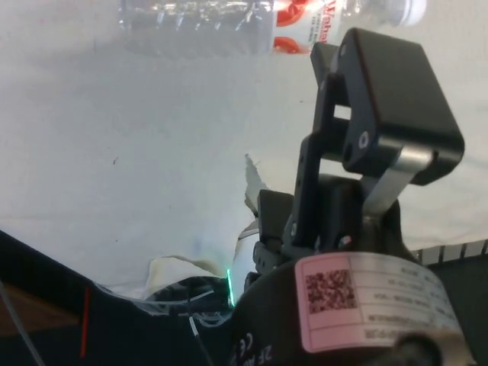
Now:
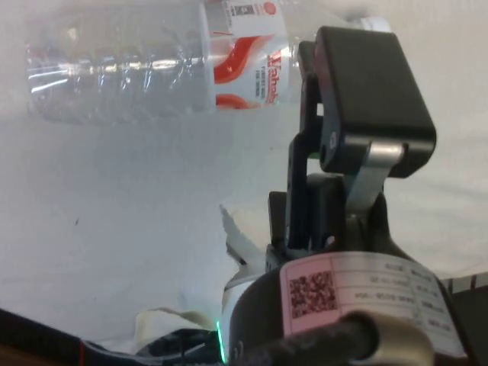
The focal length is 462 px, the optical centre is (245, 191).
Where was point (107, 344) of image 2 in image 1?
[119, 289]
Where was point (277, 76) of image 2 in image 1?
[329, 24]
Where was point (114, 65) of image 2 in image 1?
[195, 3]
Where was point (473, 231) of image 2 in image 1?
[469, 198]
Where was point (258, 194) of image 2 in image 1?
[284, 145]
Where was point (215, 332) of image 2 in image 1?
[225, 279]
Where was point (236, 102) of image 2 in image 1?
[290, 46]
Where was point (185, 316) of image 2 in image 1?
[197, 264]
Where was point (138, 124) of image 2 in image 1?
[188, 68]
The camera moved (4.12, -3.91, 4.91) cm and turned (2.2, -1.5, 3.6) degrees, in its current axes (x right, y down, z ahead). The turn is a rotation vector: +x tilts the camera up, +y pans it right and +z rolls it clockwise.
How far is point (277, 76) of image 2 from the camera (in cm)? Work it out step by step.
Same point in image 1: (329, 24)
Lens distortion: small
Corrected for the turn = (329, 24) rotated by (-2.2, 1.5, -3.6) degrees = (330, 38)
Disparity in x = 330 - 277 = 53 px
Pixels from centre = 330 - 245 = 85 px
Depth = (focal length * move right - pixels from centre * move ahead) / disparity = (462 * 4.12 - 85 * 4.91) / 53 = (1903.44 - 417.35) / 53 = 1486.09 / 53 = 28.0 cm
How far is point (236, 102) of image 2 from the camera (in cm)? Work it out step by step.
Same point in image 1: (290, 46)
Lens distortion: small
Corrected for the turn = (290, 46) rotated by (-2.2, 1.5, -3.6) degrees = (293, 62)
Disparity in x = 293 - 236 = 57 px
Pixels from centre = 293 - 245 = 48 px
Depth = (focal length * move right - pixels from centre * move ahead) / disparity = (462 * 4.12 - 48 * 4.91) / 57 = (1903.44 - 235.68) / 57 = 1667.76 / 57 = 29.3 cm
